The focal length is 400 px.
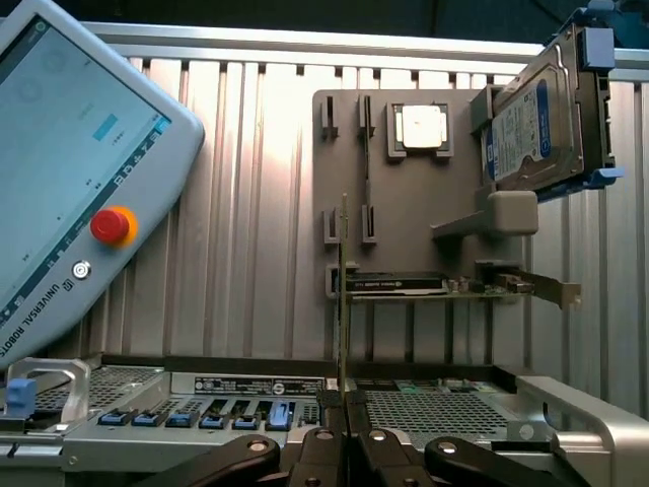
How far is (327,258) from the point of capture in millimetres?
394

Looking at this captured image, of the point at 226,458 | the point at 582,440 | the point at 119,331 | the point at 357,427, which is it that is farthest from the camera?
the point at 119,331

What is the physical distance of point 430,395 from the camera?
331mm

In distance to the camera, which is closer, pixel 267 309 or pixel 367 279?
pixel 367 279

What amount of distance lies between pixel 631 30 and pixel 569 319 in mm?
1480

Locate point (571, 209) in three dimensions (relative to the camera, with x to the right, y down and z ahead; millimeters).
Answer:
(258, -40, 412)

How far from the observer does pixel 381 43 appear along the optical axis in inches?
16.43

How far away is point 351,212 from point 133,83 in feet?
0.774

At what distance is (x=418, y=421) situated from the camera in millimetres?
269

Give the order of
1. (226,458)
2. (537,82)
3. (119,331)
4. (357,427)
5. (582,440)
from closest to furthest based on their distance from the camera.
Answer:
1. (226,458)
2. (357,427)
3. (582,440)
4. (537,82)
5. (119,331)

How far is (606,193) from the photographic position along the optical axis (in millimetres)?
415

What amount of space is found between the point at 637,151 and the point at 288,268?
0.388 metres

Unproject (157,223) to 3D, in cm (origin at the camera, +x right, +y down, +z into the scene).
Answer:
(-15.3, -2.3, 36.8)

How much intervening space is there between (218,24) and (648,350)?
1389 millimetres

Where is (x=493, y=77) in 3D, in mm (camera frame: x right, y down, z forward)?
(180, -181, 421)

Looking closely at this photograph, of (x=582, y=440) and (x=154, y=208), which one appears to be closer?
(x=582, y=440)

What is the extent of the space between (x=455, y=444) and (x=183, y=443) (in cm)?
17.5

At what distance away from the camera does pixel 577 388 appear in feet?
1.302

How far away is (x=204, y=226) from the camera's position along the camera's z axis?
0.399 metres

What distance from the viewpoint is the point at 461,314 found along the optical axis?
0.399 metres

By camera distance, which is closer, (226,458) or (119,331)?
(226,458)

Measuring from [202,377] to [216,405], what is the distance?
40 mm

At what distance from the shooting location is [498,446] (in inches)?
9.48
